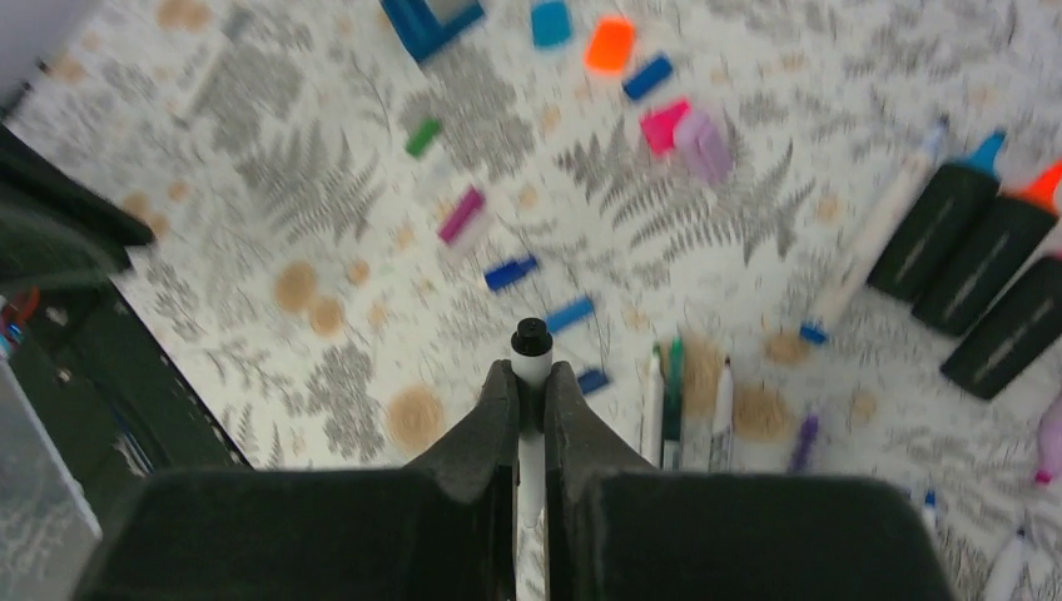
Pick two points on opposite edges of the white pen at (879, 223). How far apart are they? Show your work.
Physical size ≈ 14.3 cm
Edges: (806, 340), (946, 118)
Apparent size = sqrt((946 - 806)^2 + (340 - 118)^2) = 262 px
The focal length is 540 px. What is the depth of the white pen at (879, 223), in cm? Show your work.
Depth = focal length * physical size / apparent size = 540 * 14.3 / 262 = 29.5 cm
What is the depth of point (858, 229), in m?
0.29
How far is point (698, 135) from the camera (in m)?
0.29
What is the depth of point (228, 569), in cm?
3.0
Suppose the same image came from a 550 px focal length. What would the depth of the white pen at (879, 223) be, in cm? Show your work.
Depth = focal length * physical size / apparent size = 550 * 14.3 / 262 = 30.0 cm
